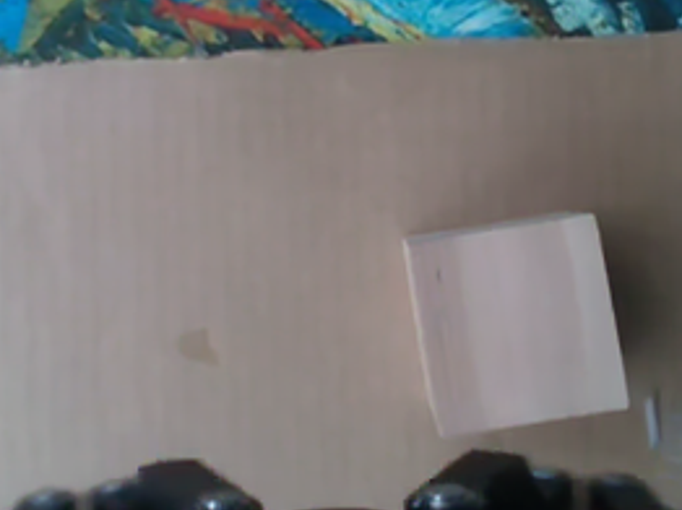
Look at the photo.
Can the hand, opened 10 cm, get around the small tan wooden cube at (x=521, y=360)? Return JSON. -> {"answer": true}
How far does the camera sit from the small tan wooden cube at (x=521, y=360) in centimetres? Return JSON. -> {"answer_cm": 35.9}
